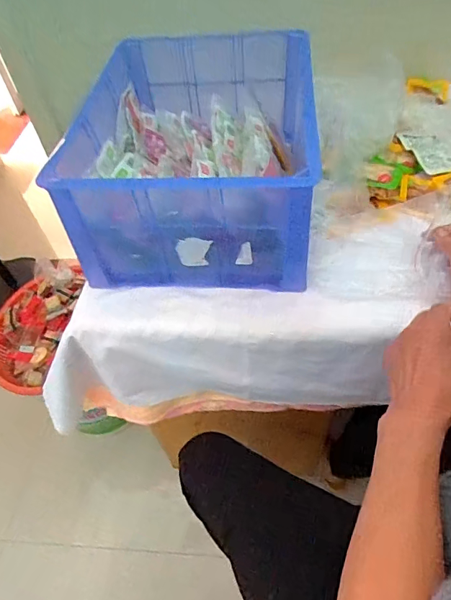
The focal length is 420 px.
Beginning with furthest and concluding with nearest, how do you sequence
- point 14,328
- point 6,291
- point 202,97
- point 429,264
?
1. point 6,291
2. point 14,328
3. point 202,97
4. point 429,264

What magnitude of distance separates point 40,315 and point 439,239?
0.91 metres

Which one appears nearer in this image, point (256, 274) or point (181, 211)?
point (181, 211)

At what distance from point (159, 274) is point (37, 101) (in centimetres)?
66.7

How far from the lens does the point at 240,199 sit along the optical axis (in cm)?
46.5

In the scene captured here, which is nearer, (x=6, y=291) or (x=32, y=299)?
(x=32, y=299)

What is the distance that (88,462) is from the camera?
1360 millimetres

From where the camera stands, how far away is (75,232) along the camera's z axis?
529 mm

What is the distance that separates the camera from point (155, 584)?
108.5cm

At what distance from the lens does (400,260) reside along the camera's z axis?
1.881 ft

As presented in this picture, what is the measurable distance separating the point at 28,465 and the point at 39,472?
41mm

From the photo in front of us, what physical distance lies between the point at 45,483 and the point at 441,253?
4.290ft

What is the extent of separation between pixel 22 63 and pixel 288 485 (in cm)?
97.5

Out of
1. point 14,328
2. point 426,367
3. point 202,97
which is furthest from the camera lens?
point 14,328

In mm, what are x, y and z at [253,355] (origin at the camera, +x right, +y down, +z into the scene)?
(38, 76, 576)

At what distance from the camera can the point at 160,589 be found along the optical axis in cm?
108.2

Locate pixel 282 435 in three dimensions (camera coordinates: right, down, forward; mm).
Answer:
(130, 313, 967)

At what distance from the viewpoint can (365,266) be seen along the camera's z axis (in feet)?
1.89

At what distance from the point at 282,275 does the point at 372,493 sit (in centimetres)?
30.6

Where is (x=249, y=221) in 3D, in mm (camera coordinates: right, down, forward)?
(28, -92, 494)

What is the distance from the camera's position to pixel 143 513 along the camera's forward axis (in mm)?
1259

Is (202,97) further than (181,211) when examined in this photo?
Yes

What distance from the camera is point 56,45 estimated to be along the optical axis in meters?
0.87
